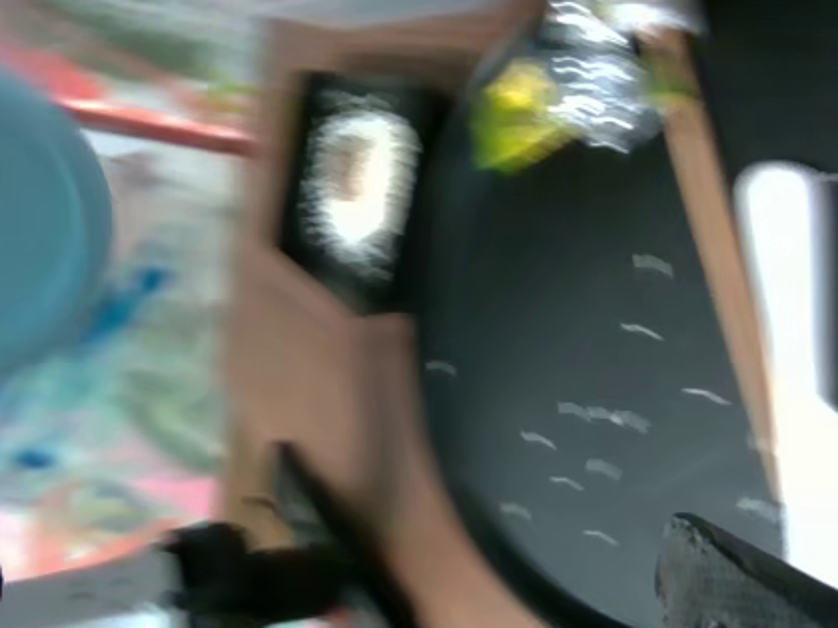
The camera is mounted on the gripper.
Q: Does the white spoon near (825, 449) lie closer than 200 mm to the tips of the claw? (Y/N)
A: N
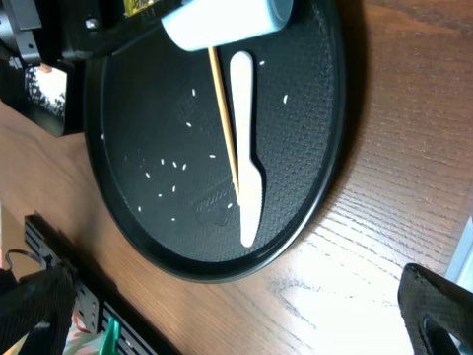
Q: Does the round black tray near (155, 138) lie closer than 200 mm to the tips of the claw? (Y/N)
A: N
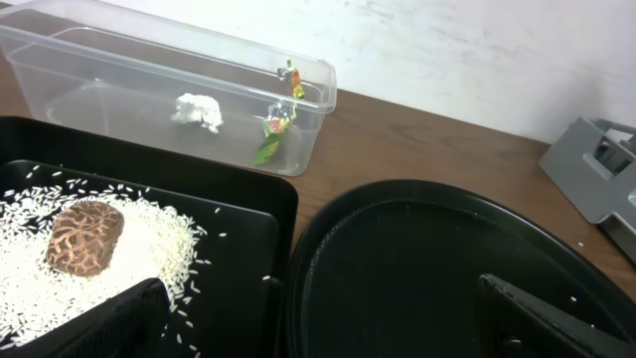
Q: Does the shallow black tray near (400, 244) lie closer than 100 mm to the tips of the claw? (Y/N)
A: N
